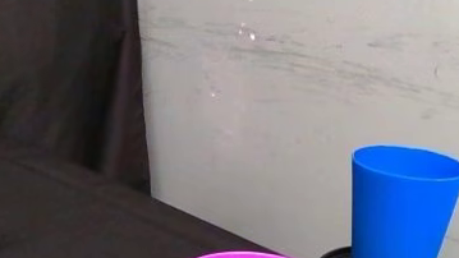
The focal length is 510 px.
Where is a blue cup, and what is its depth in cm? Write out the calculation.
Position in the image: (407, 189)
Edges: (354, 220), (445, 231)
Size in pixels = sqrt((445 - 354)**2 + (231 - 220)**2) = 92 px
Physical size ~ 4.9 cm
Depth = focal length * physical size / size in pixels = 510 * 4.9 / 92 = 27.2 cm
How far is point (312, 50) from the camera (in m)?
0.760
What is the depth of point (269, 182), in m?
0.877
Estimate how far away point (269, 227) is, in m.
0.900
